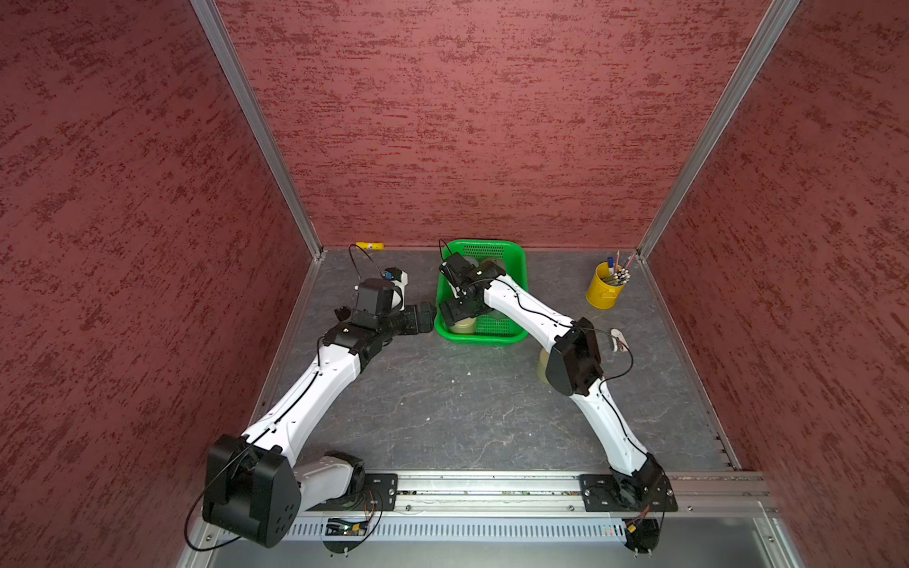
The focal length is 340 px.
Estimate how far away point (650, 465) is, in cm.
67.0
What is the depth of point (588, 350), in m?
0.618
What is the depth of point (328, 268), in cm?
118.7
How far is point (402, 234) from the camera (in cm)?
122.6
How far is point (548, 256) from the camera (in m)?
1.222
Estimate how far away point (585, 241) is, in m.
1.252
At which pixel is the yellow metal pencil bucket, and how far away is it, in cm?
(601, 294), 101.8 cm
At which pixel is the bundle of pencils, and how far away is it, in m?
(618, 275), 0.941 m
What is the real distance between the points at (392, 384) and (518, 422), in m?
0.342
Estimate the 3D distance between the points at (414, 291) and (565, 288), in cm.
49.8
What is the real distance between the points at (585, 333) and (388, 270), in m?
0.417
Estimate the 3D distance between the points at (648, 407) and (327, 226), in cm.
112.9
